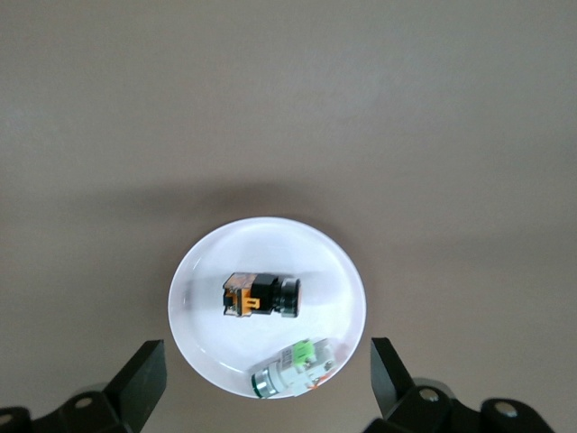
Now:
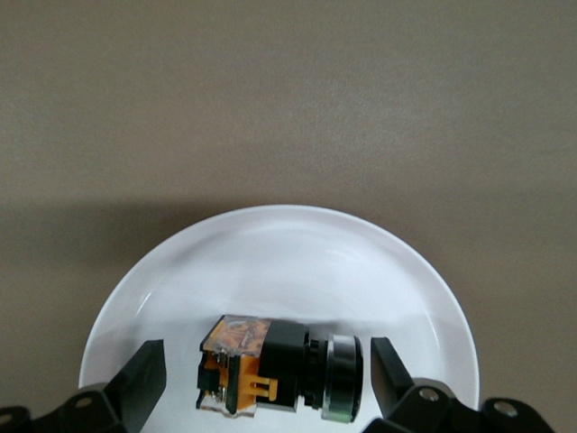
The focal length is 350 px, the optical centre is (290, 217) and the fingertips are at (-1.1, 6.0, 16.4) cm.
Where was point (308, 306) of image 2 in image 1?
[277, 265]
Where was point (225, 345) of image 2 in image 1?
[234, 285]
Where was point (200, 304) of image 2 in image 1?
[222, 267]
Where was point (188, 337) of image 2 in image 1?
[217, 284]
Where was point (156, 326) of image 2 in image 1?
[201, 279]
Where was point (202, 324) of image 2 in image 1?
[223, 277]
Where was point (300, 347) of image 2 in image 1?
[269, 284]
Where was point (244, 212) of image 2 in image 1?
[240, 221]
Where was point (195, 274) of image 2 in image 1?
[219, 252]
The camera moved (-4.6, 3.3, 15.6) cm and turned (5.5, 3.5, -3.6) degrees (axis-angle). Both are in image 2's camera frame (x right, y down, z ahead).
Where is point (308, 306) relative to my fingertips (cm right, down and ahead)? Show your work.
In image 1: (277, 265)
Lens distortion: small
Without the rotation = (277, 265) rotated by (-5.5, -3.5, 3.6) degrees = (251, 298)
Shift in x = 251 - 308 = -57 px
Pixels from centre = 251 - 290 = -39 px
Depth = (focal length × move right - pixels from centre × move ahead) / shift = (350 × (-4.6) - (-39) × 15.6) / (-57) = (-1610 - (-608.4)) / (-57) = -1001.6 / (-57) = 17.6 cm
Right of the camera = (x - centre x) × depth / focal length = (308 - 290) × 17.6 / 350 = 0.9 cm
Down from the camera = (y - centre y) × depth / focal length = (306 - 217) × 17.6 / 350 = 4.5 cm
From the fingertips = (right, down, depth) - fingertips = (0.9, 4.5, 17.6) - (-1.1, 6.0, 16.4) = (2.0, -1.5, 1.2) cm
Between the fingers? maybe
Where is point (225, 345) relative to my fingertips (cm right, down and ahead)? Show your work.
In image 1: (234, 285)
Lens distortion: small
Without the rotation = (234, 285) rotated by (-5.5, -3.5, 3.6) degrees = (205, 317)
Shift in y = 317 - 345 = -28 px
Pixels from centre = 317 - 217 = 100 px
Depth = (focal length × move down - pixels from centre × move ahead) / shift = (350 × 3.3 - 100 × 15.6) / (-28) = (1155 - 1560) / (-28) = -405 / (-28) = 14.5 cm
Right of the camera = (x - centre x) × depth / focal length = (225 - 290) × 14.5 / 350 = -2.7 cm
Down from the camera = (y - centre y) × depth / focal length = (345 - 217) × 14.5 / 350 = 5.3 cm
From the fingertips = (right, down, depth) - fingertips = (-2.7, 5.3, 14.5) - (-1.1, 6.0, 16.4) = (-1.6, -0.7, -1.9) cm
Between the fingers? yes
